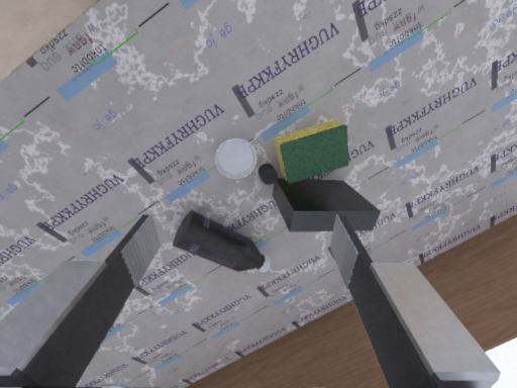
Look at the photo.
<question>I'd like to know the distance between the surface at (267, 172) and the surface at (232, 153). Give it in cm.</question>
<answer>5.9cm.</answer>
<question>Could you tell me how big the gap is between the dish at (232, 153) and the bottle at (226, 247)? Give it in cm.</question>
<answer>7.3cm.</answer>
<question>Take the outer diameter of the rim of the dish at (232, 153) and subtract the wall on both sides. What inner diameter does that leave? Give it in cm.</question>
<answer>5.9cm.</answer>
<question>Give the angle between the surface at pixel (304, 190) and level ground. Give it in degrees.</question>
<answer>90°.</answer>
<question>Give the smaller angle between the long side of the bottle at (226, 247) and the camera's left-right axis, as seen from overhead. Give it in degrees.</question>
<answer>38°.</answer>
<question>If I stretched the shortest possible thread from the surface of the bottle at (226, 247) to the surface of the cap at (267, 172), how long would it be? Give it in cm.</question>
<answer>9.8cm.</answer>
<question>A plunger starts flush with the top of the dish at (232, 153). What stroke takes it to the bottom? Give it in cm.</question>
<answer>0.9cm.</answer>
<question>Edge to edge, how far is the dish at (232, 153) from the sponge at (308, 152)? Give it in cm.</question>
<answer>3.2cm.</answer>
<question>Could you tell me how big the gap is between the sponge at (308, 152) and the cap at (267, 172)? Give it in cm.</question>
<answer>1.0cm.</answer>
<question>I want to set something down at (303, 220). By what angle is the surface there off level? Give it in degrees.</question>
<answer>0°.</answer>
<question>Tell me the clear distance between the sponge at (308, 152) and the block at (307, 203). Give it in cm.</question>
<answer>0.8cm.</answer>
